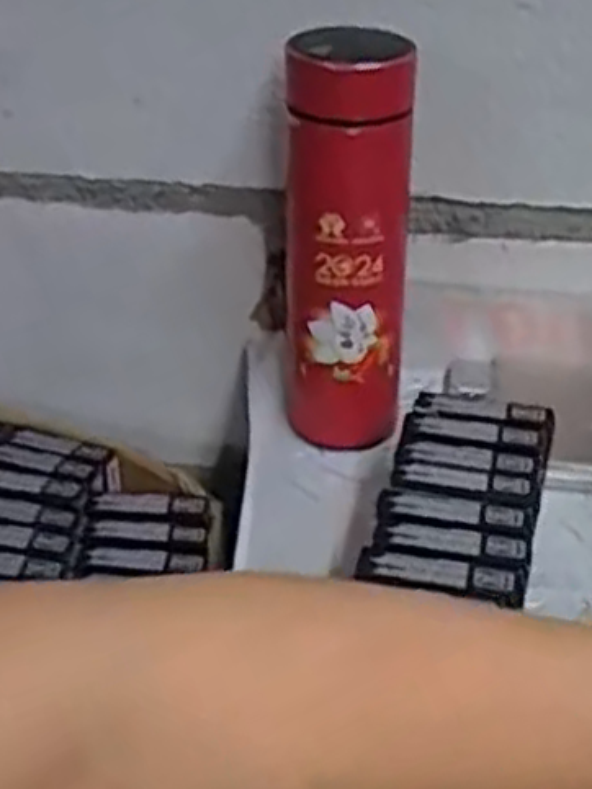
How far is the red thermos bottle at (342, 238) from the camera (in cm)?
57.3
